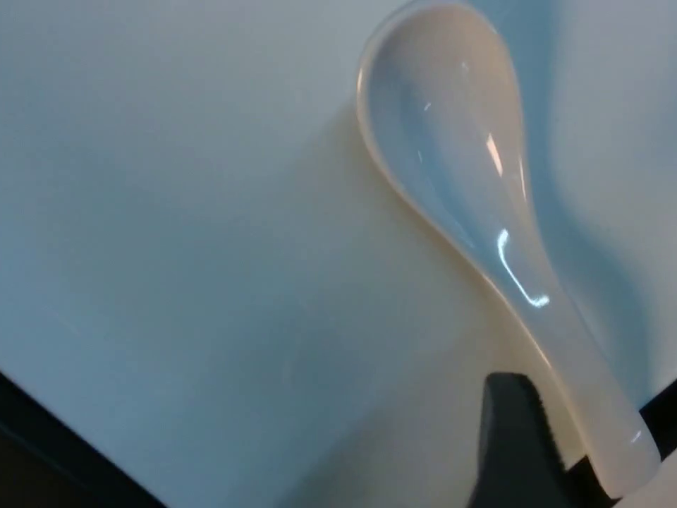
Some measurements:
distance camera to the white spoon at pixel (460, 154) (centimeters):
16
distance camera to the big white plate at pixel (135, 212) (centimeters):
16
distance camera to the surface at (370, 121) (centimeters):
15
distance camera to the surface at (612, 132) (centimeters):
16
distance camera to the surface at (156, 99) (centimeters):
16
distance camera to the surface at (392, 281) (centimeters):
17
